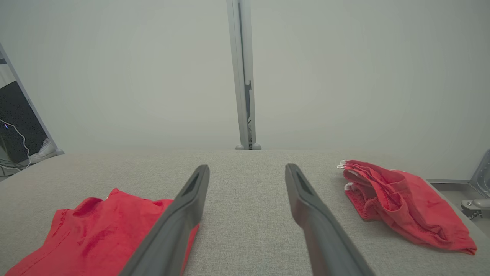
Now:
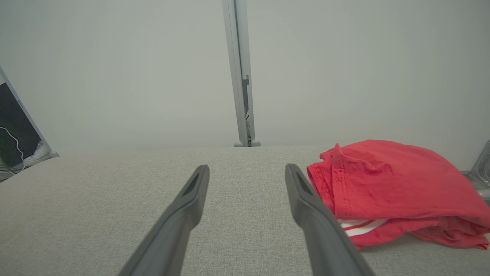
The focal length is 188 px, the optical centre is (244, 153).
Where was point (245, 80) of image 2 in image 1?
[248, 85]
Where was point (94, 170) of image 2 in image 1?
[99, 167]
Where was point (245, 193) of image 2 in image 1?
[243, 193]
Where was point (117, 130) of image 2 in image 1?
[122, 131]
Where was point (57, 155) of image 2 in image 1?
[62, 152]
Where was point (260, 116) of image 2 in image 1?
[261, 121]
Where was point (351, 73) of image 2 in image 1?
[351, 81]
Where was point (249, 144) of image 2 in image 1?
[250, 147]
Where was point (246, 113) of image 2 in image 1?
[248, 118]
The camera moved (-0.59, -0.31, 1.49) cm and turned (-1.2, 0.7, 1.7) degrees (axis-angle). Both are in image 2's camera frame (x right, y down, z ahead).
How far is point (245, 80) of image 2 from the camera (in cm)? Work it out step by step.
In image 1: (248, 85)
Lens distortion: small
With the camera's turn undone = (248, 85) rotated by (1.2, -0.7, -1.7) degrees = (244, 80)
Shift in x = 244 − 245 = -1 px, too small to triangulate
Estimated depth ≈ 71.0 cm
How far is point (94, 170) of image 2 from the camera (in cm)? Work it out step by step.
In image 1: (99, 167)
Lens distortion: small
With the camera's turn undone = (99, 167) rotated by (1.2, -0.7, -1.7) degrees = (96, 168)
Shift in x = 96 − 94 = 2 px, too small to triangulate
Estimated depth ≈ 46.3 cm
